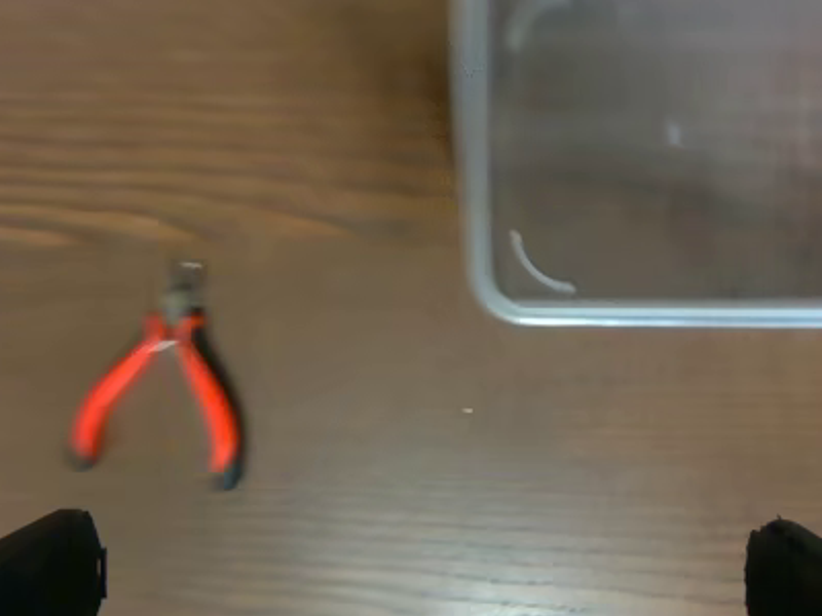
If the pliers near (177,323) were picked up and set down at the container near (765,122), it would have traveled across the image to the right.
The vertical direction in the picture that takes the pliers near (177,323) to the container near (765,122) is up.
